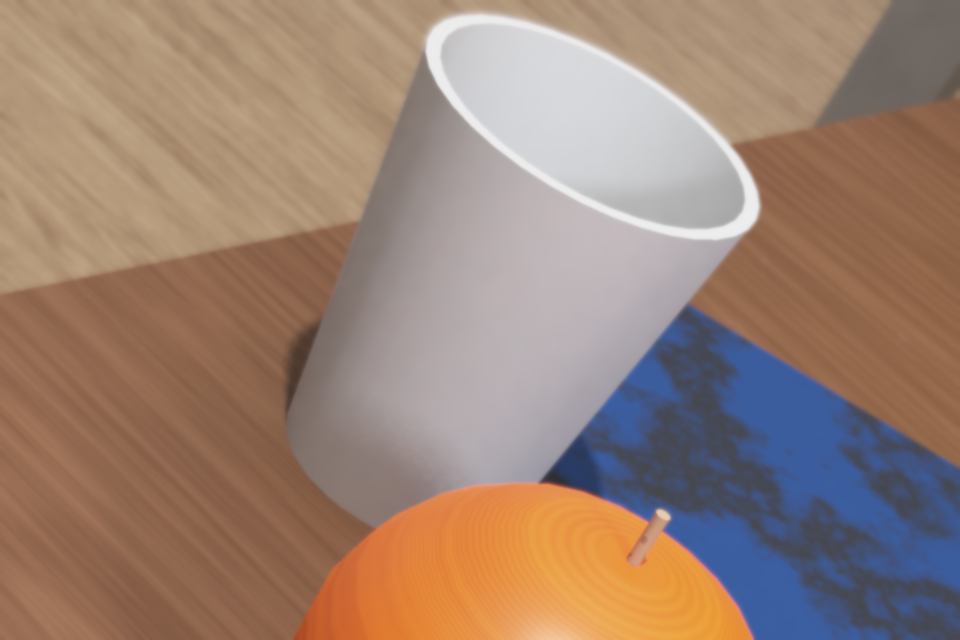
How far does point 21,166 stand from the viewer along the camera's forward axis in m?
2.390

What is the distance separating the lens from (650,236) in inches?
18.95

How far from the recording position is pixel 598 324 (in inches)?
19.49

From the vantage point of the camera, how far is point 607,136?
1.781ft

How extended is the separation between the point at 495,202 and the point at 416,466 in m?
0.064

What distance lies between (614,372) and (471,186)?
5.3cm

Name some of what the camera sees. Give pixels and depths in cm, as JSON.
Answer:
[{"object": "cup", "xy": [508, 265], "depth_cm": 48.7}]

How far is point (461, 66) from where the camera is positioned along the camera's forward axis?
525mm

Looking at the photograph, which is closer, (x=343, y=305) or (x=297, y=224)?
(x=343, y=305)

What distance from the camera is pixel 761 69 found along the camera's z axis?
350.3cm

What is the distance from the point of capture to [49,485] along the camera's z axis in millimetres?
488

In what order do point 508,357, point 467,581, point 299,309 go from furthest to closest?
point 299,309 → point 508,357 → point 467,581

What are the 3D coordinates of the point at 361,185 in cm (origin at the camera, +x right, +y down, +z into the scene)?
(-12.3, -13.9, 267.8)

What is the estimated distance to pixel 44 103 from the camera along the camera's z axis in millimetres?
2506

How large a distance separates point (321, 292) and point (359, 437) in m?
0.082

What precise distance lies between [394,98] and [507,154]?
2419 mm

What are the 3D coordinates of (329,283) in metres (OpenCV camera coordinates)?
(-0.035, -0.008, 0.600)

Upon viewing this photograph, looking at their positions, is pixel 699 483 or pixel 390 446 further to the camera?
pixel 699 483
